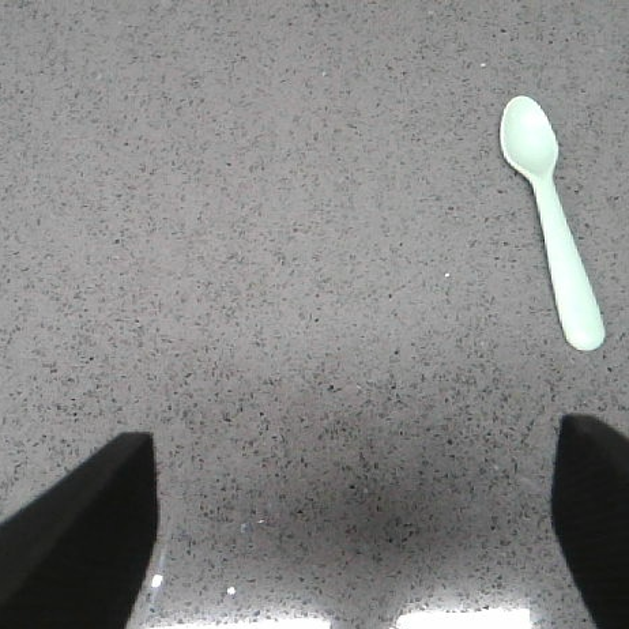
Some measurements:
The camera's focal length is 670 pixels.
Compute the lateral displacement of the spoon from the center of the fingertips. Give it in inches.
4.3 in right.
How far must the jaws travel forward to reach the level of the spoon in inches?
~11.9 in.
